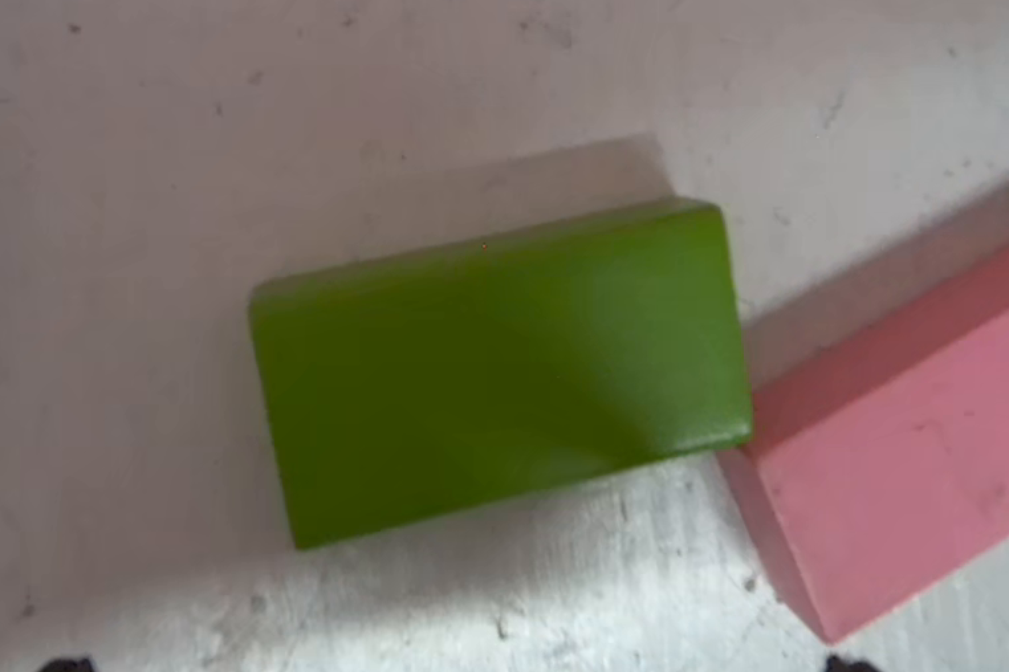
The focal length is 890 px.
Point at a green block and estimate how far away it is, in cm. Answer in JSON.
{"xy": [537, 359], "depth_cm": 10.7}
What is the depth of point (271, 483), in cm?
11.8
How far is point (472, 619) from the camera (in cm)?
12.4
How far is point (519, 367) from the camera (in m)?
0.106
